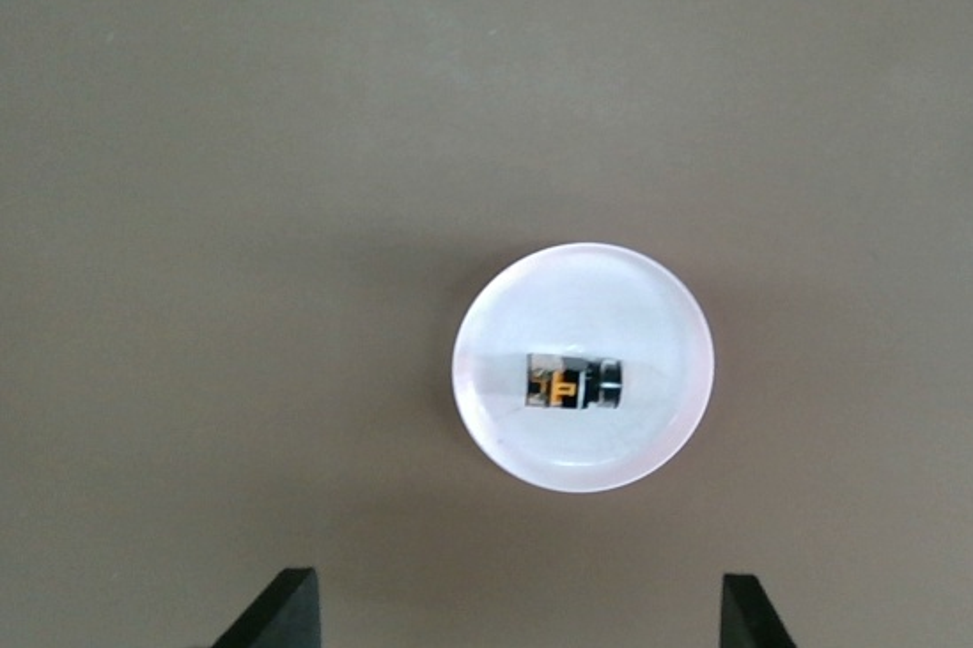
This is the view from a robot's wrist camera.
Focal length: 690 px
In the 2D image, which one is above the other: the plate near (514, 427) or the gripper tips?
The plate near (514, 427).
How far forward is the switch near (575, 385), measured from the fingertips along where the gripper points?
30.3 cm.
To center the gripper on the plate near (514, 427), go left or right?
Left.
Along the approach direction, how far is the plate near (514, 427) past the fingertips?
33.9 cm.
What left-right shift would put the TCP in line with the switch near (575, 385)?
Right by 1.6 cm.
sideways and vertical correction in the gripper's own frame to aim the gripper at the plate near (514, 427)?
Left by 2.8 cm; down by 4.3 cm.
